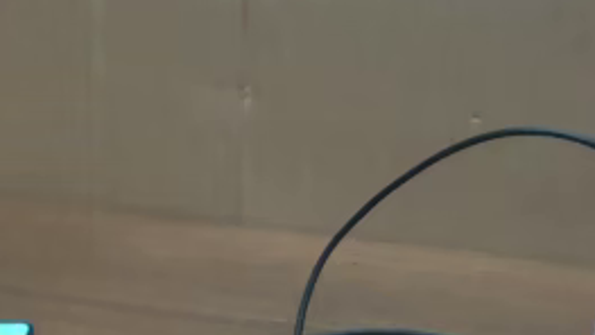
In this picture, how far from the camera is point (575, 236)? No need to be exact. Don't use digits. Twenty-four inches.
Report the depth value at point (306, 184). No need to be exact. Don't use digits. Twenty-six inches.
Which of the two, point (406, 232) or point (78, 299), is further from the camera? Point (406, 232).
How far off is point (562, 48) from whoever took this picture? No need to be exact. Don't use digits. Twenty-three inches.
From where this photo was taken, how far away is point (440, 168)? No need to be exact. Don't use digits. Twenty-five inches.
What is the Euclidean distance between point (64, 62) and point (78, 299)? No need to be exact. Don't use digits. Nine inches.
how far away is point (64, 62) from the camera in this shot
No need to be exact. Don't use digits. Twenty-six inches.
